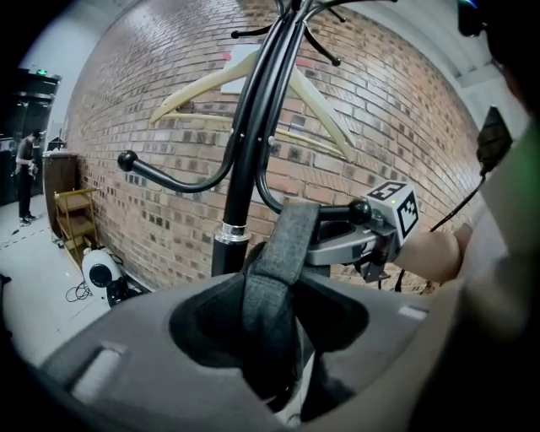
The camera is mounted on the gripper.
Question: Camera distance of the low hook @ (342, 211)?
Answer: Around 9.7 cm

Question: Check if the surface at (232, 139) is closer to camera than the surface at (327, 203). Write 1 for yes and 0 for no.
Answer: 1

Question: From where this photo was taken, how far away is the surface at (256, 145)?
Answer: Around 13.2 cm

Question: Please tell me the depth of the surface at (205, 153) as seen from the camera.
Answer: Around 44.7 cm

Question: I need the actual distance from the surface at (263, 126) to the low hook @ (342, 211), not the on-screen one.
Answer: Around 12.2 cm

